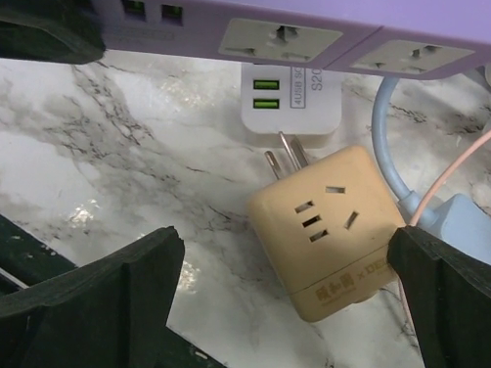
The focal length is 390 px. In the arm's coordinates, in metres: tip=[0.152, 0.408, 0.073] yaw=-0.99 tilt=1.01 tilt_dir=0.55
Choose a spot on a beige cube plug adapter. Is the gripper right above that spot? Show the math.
Beige cube plug adapter: pixel (326, 221)
Where the gripper would land: (288, 237)
Error right in the picture ≈ 0.015 m
Error up in the picture ≈ 0.005 m
Picture right, in the arm's axes = (cos(yaw), sin(yaw)) = (cos(-0.99), sin(-0.99)) = (0.549, -0.836)
Picture up, in the arm's axes = (-sin(yaw), cos(yaw)) = (0.836, 0.549)
Move = error right × picture right + error up × picture up = 0.015 × (0.549, -0.836) + 0.005 × (0.836, 0.549) = (0.012, -0.010) m
Target = tip + move = (0.152, 0.408) + (0.012, -0.010) = (0.164, 0.398) m
Length of the move = √(0.012² + (-0.010)²) = 0.016 m
Lined up (within 0.02 m)? 0.016 < 0.02, so yes
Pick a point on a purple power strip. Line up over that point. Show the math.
Purple power strip: pixel (158, 1)
Where the gripper would land: (288, 237)
Error right in the picture ≈ -0.031 m
Error up in the picture ≈ 0.056 m
Picture right, in the arm's axes = (cos(yaw), sin(yaw)) = (cos(-0.99), sin(-0.99)) = (0.549, -0.836)
Picture up, in the arm's axes = (-sin(yaw), cos(yaw)) = (0.836, 0.549)
Move = error right × picture right + error up × picture up = -0.031 × (0.549, -0.836) + 0.056 × (0.836, 0.549) = (0.030, 0.057) m
Target = tip + move = (0.152, 0.408) + (0.030, 0.057) = (0.182, 0.465) m
Length of the move = √(0.030² + 0.057²) = 0.064 m
Lined up already (within 0.02 m)? 0.064 ≥ 0.02, so no
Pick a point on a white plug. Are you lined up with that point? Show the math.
White plug: pixel (293, 101)
Where the gripper would land: (288, 237)
Error right in the picture ≈ 0.003 m
Error up in the picture ≈ 0.065 m
Picture right, in the arm's axes = (cos(yaw), sin(yaw)) = (cos(-0.99), sin(-0.99)) = (0.549, -0.836)
Picture up, in the arm's axes = (-sin(yaw), cos(yaw)) = (0.836, 0.549)
Move = error right × picture right + error up × picture up = 0.003 × (0.549, -0.836) + 0.065 × (0.836, 0.549) = (0.056, 0.033) m
Target = tip + move = (0.152, 0.408) + (0.056, 0.033) = (0.208, 0.441) m
Length of the move = √(0.056² + 0.033²) = 0.065 m
Lined up (within 0.02 m)? 0.065 ≥ 0.02, so no
